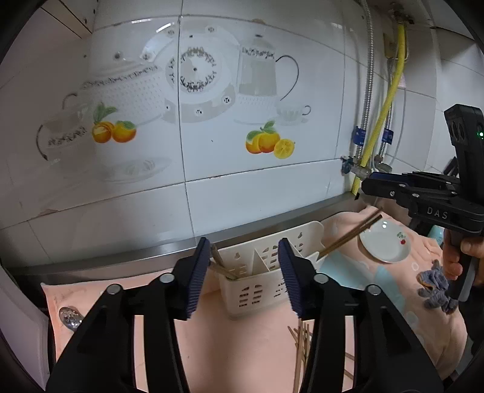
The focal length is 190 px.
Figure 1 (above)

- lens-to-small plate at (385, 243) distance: 42.6 centimetres
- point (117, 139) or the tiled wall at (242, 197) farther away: the tiled wall at (242, 197)
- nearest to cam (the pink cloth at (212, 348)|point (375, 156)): the pink cloth at (212, 348)
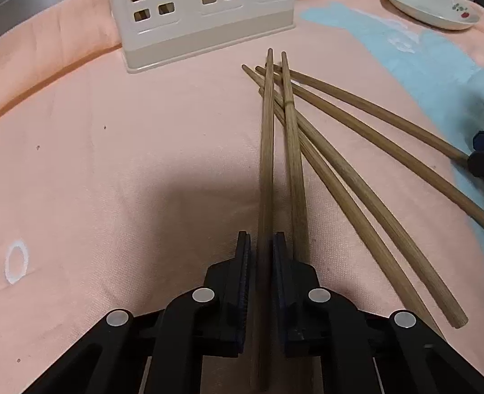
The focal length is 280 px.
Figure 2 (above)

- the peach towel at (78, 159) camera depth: 16.9 centimetres
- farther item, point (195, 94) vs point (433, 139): point (195, 94)
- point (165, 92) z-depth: 20.4 centimetres
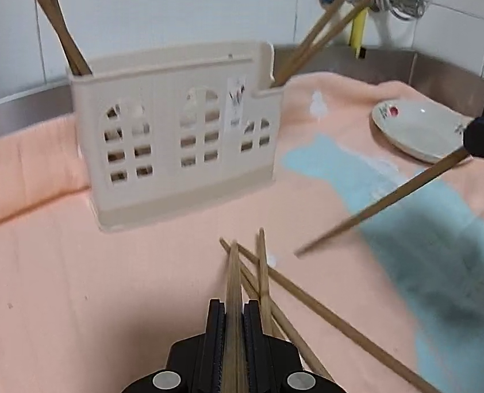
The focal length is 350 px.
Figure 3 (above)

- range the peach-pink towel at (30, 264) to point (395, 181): 40.2 centimetres
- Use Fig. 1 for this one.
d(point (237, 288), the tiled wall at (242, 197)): 15.8 centimetres
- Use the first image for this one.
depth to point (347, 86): 31.1 centimetres
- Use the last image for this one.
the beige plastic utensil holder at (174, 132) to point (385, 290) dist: 21.5 centimetres
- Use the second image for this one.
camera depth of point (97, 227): 13.9 centimetres
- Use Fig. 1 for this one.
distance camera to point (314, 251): 34.0 centimetres
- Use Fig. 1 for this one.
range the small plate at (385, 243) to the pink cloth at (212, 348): 53.0 centimetres
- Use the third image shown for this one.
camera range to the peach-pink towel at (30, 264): 26.0 centimetres
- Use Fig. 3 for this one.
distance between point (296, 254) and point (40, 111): 27.6 centimetres
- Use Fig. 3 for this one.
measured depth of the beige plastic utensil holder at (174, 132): 28.2 centimetres
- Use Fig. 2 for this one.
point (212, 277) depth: 9.3 centimetres
